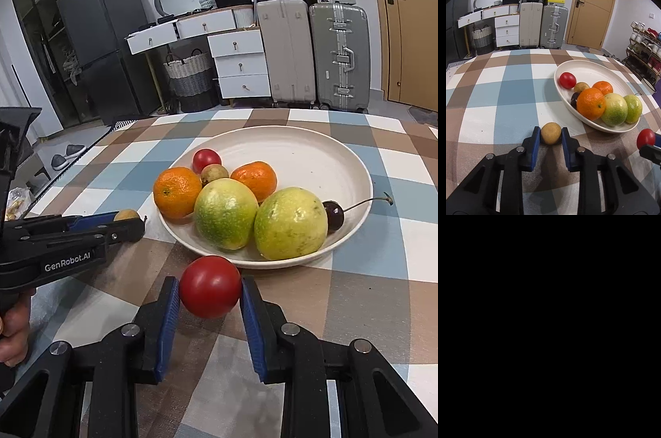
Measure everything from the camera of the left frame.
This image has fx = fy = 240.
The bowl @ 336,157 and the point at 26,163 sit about 2.150 m from each other.
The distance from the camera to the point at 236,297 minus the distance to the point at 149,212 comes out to -0.150 m.
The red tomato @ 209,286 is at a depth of 0.114 m.
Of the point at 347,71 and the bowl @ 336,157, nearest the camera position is the bowl @ 336,157.
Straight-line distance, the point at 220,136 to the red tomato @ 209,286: 0.237 m.
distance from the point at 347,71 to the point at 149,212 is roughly 2.056 m
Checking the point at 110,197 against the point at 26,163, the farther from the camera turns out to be the point at 26,163.
